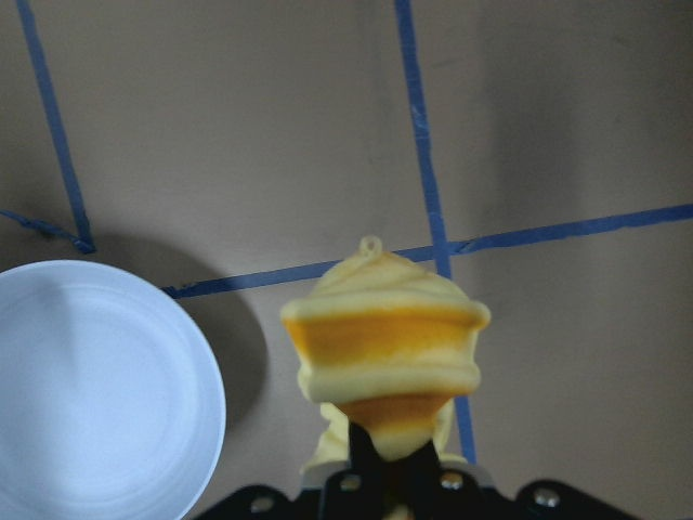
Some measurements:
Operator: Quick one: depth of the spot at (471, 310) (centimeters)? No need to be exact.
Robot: I'd say 15 centimeters.
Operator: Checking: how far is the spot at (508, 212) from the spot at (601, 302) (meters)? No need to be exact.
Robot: Around 0.09 meters.
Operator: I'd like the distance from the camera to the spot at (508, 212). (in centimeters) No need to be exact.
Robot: About 34 centimeters.
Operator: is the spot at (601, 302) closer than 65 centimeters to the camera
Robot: yes
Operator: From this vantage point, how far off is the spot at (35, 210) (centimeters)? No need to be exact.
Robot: That's 36 centimeters.
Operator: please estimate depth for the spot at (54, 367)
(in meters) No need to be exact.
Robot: Maybe 0.38 meters.
